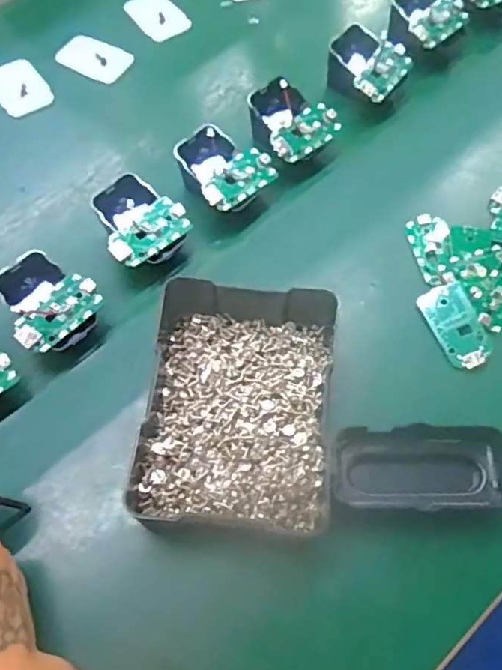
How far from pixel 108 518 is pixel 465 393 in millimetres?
251

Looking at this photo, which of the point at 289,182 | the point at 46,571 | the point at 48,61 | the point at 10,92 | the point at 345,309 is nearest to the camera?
the point at 46,571

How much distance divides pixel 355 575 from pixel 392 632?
0.039m

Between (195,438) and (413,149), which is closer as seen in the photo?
(195,438)

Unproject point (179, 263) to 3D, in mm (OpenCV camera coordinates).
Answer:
(-56, -53, 460)

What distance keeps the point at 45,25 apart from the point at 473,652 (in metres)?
0.815

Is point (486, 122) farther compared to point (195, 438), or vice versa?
point (486, 122)

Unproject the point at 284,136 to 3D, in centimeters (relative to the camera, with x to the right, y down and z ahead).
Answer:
(2.7, -15.7, 49.3)

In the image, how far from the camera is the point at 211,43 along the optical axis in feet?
2.355

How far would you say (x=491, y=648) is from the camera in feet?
2.019

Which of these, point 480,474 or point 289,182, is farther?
point 289,182

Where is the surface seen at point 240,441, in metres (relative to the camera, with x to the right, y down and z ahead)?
(-0.006, 0.065, 0.340)

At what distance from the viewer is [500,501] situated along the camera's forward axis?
0.345 meters

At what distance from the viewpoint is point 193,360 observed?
0.381 meters

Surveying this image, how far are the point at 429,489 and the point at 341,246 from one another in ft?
0.676

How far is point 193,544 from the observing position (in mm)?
338

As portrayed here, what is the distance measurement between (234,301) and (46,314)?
132 millimetres

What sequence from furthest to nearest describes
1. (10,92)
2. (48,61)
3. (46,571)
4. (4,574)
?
1. (48,61)
2. (10,92)
3. (46,571)
4. (4,574)

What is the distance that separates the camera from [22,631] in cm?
27.9

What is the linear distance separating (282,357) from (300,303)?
3.8 centimetres

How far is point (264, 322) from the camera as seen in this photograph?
0.409 metres

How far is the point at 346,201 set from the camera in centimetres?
50.5

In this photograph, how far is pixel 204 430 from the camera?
0.344 m
